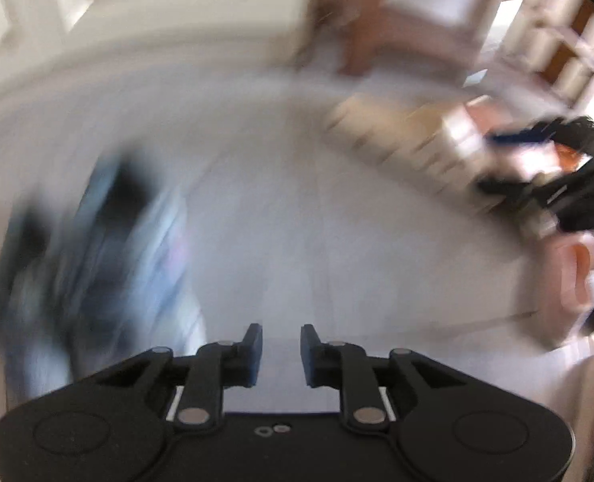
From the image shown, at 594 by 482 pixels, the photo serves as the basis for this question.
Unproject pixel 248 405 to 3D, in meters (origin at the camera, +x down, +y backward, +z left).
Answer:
(0.138, -0.222, 0.040)

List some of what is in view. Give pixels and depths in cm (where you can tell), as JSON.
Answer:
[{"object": "pale tiled floor", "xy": [288, 210], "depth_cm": 32.5}, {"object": "grey sneaker", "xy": [100, 243]}]

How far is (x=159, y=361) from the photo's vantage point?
3.07 inches

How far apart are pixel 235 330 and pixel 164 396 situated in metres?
0.189

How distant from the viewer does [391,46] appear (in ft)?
1.384

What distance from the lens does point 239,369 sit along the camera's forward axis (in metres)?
0.091

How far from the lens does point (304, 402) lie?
0.757ft

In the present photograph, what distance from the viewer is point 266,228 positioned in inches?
12.22

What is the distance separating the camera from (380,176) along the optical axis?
37.3cm

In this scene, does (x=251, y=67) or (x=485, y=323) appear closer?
(x=485, y=323)

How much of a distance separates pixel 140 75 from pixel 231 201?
0.333m

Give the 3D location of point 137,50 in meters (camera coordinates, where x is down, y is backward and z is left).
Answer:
(-0.318, -0.362, 0.253)

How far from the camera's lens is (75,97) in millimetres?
399

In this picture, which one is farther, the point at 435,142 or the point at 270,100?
the point at 270,100

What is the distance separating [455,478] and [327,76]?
1.909 feet

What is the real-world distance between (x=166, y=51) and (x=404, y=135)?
15.49 inches

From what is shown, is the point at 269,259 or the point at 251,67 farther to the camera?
the point at 251,67

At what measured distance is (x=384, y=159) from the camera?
1.226ft
